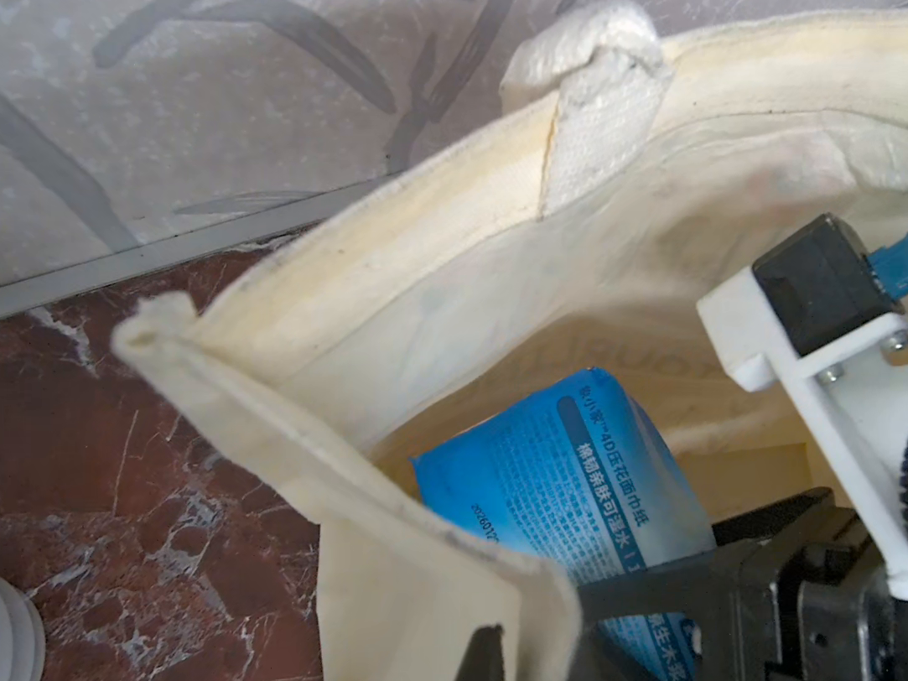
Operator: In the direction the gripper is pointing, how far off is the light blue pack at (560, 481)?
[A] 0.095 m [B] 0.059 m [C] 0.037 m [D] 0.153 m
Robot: A
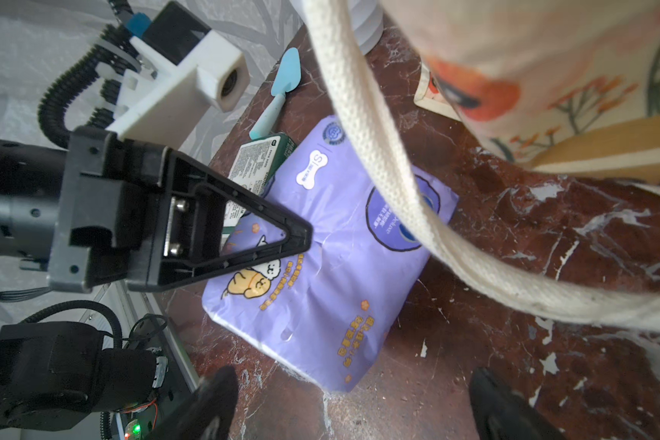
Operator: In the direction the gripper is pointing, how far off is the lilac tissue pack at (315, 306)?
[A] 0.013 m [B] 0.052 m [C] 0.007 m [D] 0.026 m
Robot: B
